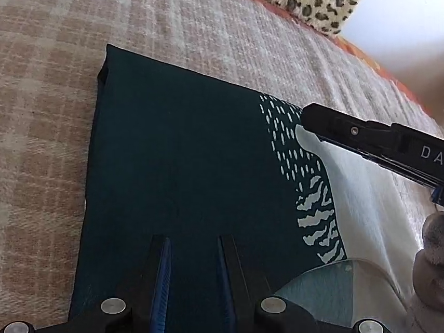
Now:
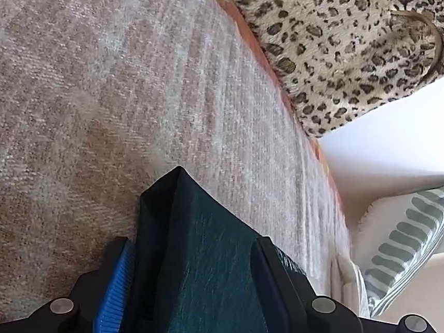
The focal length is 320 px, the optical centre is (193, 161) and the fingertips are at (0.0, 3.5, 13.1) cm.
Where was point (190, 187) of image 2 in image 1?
[115, 54]
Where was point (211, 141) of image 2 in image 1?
[169, 42]
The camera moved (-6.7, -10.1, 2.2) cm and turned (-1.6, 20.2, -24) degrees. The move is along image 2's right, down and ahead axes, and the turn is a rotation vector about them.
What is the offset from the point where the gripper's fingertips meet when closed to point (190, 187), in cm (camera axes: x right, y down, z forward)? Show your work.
Match in image 1: (115, 54)
Lens distortion: small
Corrected for the turn = (115, 54) rotated by (1.6, -20.2, 24) degrees = (45, -23)
Disparity in y = -23 - 187 = -210 px
Pixels from centre = -23 - 161 = -184 px
Depth = (focal length * move down - pixels from centre * move ahead) / disparity = (320 * (-10.1) - (-184) * 2.2) / (-210) = (-3232 - (-404.8)) / (-210) = -2827.2 / (-210) = 13.5 cm
Right of the camera = (x - centre x) * depth / focal length = (190 - 193) * 13.5 / 320 = -0.1 cm
Down from the camera = (y - centre y) * depth / focal length = (187 - 161) * 13.5 / 320 = 1.1 cm
Offset = (right, down, depth) - fingertips = (-0.1, 1.1, 13.5) - (0.0, 3.5, 13.1) = (-0.1, -2.4, 0.4) cm
Between the fingers? no
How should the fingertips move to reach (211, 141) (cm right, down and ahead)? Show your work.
Match in image 1: (169, 42)
Lens distortion: small
Corrected for the turn = (169, 42) rotated by (1.6, -20.2, 24) degrees = (109, 0)
Disparity in y = 0 - 141 = -141 px
Pixels from centre = 0 - 161 = -161 px
Depth = (focal length * move down - pixels from centre * move ahead) / disparity = (320 * (-10.1) - (-161) * 2.2) / (-141) = (-3232 - (-354.2)) / (-141) = -2877.8 / (-141) = 20.4 cm
Right of the camera = (x - centre x) * depth / focal length = (211 - 193) * 20.4 / 320 = 1.1 cm
Down from the camera = (y - centre y) * depth / focal length = (141 - 161) * 20.4 / 320 = -1.3 cm
Offset = (right, down, depth) - fingertips = (1.1, -1.3, 20.4) - (0.0, 3.5, 13.1) = (1.1, -4.8, 7.3) cm
Between the fingers? no
